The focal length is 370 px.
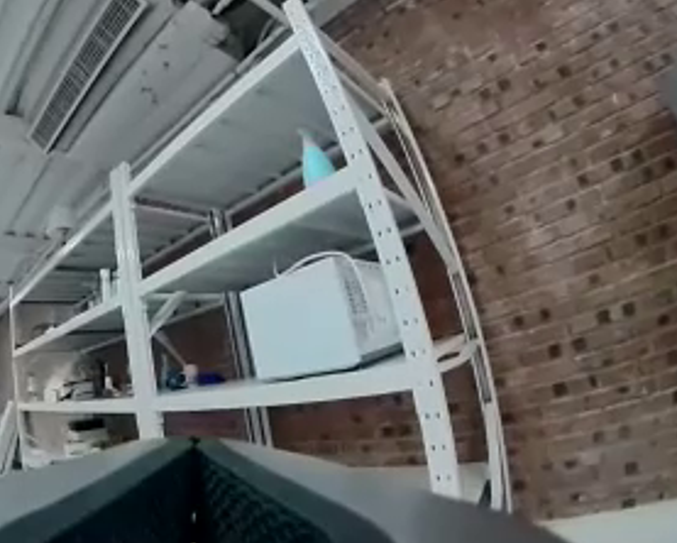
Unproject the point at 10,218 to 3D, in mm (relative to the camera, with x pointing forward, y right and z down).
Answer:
(2628, -3137, -531)

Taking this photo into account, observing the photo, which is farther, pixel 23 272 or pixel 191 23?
pixel 23 272

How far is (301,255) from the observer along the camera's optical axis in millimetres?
1324

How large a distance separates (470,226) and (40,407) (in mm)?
2460

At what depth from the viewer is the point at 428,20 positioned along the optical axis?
4.586 feet

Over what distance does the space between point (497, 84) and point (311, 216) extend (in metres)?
0.904

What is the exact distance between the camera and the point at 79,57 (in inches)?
51.83

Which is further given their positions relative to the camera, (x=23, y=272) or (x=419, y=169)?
(x=23, y=272)

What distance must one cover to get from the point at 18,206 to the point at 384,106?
10.798 ft

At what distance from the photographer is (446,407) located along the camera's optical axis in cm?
70.0

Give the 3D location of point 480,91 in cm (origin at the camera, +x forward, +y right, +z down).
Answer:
(131.6, 54.2, -63.1)

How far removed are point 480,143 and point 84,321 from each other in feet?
5.834

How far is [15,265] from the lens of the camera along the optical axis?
11.683 feet

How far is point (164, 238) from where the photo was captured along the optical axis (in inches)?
73.31

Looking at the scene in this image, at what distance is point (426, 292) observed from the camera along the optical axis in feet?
4.528

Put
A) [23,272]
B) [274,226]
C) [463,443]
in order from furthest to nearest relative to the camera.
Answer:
[23,272] → [463,443] → [274,226]

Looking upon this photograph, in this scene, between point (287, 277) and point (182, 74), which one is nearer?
point (287, 277)

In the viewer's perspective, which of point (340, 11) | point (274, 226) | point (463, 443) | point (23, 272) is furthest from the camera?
point (23, 272)

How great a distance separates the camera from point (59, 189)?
2.552m

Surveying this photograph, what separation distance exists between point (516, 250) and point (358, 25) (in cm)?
115.7

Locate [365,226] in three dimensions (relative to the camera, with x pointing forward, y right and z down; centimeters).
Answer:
(118.4, 8.5, -13.9)

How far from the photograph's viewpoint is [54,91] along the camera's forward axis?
56.24 inches

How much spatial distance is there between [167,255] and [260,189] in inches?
30.40
